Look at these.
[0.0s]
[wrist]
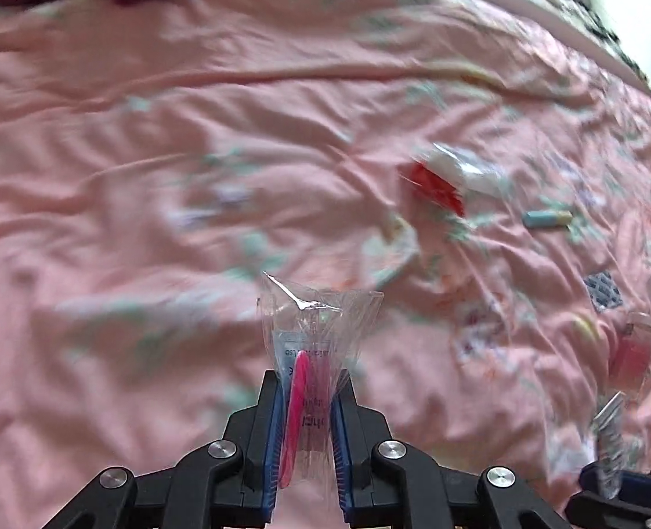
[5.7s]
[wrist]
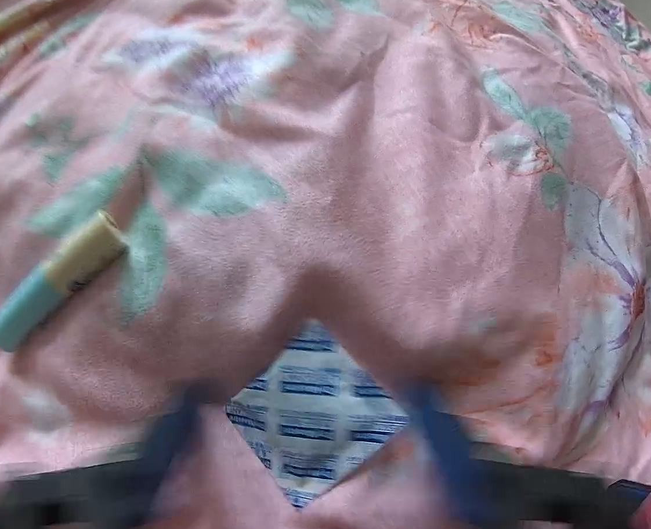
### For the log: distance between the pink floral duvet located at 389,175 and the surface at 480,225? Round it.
~4 centimetres

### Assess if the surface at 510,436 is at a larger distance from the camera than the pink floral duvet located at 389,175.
no

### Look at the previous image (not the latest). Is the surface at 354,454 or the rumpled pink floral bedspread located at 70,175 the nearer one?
the surface at 354,454

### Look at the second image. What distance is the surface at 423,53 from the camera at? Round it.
~16 centimetres

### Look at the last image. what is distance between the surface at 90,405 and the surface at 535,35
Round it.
~34 centimetres

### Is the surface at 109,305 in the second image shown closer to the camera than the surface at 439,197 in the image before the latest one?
yes

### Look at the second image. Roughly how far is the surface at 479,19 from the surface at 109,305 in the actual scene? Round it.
~27 centimetres

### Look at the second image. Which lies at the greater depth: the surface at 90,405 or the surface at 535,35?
the surface at 535,35

